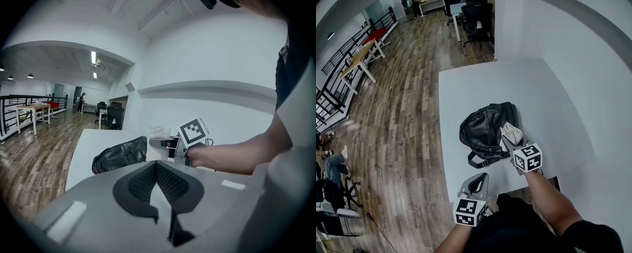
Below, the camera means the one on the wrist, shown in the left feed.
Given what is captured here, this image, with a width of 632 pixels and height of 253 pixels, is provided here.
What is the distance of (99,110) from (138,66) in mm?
2230

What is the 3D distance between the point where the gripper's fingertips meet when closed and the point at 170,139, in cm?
11.9

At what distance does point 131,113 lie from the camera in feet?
5.372

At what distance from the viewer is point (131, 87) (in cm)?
159.4

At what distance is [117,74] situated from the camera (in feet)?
13.617

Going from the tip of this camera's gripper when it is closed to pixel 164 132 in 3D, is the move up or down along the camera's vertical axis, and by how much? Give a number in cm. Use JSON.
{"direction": "up", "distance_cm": 2.8}

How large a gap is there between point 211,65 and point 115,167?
1088 mm

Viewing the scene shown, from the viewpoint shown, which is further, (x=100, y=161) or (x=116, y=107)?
(x=116, y=107)

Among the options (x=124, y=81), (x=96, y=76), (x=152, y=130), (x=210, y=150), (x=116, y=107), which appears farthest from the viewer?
(x=96, y=76)

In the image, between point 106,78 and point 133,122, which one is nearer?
point 133,122

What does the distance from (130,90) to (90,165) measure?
1.873 m

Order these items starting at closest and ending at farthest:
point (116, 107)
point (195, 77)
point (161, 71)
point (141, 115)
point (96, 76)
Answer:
1. point (195, 77)
2. point (161, 71)
3. point (141, 115)
4. point (116, 107)
5. point (96, 76)

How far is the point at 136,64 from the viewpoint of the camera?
4.631ft

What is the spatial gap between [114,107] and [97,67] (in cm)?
308.1

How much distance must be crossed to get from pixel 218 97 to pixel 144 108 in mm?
1328

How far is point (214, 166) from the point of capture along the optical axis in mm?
152

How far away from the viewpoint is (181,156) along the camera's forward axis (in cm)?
19.8

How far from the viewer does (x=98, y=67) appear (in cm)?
267.3

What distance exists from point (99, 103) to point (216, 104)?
4.688 meters

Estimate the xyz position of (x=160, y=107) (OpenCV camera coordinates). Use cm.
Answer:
(8.6, -28.8, 122.9)

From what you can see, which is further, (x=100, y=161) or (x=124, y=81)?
(x=124, y=81)

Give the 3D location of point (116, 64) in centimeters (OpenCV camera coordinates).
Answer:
(-182.4, -285.9, 269.6)

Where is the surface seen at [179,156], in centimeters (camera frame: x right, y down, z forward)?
(7.0, 9.0, 20.0)

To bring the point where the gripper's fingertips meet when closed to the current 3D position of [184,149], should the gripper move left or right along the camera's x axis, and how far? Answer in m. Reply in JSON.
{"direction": "right", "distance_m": 0.071}

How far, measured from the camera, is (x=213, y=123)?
2.136 ft

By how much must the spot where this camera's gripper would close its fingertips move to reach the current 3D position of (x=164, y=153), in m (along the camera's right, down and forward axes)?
(0.027, 0.053, 0.152)

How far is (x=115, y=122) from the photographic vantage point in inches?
87.83
